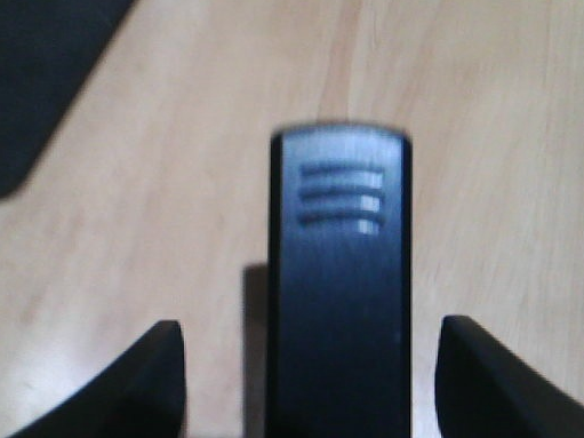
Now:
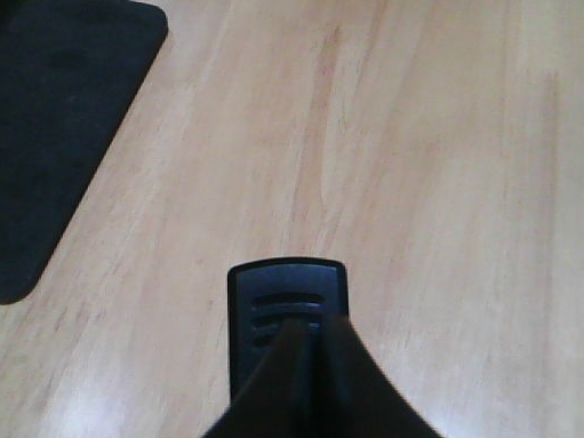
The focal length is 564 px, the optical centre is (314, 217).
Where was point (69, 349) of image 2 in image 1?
[59, 257]
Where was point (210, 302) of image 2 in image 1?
[222, 218]
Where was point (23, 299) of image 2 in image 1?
[9, 198]
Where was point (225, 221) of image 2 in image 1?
[241, 133]
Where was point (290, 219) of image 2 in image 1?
hidden
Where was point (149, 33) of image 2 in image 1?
out of view
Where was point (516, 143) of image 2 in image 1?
[561, 76]
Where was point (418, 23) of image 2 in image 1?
out of view
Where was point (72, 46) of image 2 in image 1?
out of view
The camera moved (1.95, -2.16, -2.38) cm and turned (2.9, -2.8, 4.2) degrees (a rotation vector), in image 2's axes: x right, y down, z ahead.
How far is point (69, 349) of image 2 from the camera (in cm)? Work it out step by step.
In image 1: (59, 257)
Lens distortion: small
Corrected for the turn = (59, 257) rotated by (-2.9, 2.8, -4.2) degrees = (95, 302)
Disparity in y = 302 - 349 = -47 px
Pixels from centre = 302 - 217 = 85 px
Depth = (focal length * move down - pixels from centre * move ahead) / disparity = (564 * (-2.16) - 85 * (-2.38)) / (-47) = (-1218.24 - (-202.3)) / (-47) = -1015.94 / (-47) = 21.6 cm
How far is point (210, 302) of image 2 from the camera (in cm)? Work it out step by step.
In image 1: (222, 218)
Lens distortion: small
Corrected for the turn = (222, 218) rotated by (-2.9, 2.8, -4.2) degrees = (251, 252)
Disparity in y = 252 - 302 = -50 px
Pixels from centre = 252 - 217 = 35 px
Depth = (focal length * move down - pixels from centre * move ahead) / disparity = (564 * (-2.16) - 35 * (-2.38)) / (-50) = (-1218.24 - (-83.3)) / (-50) = -1134.94 / (-50) = 22.7 cm
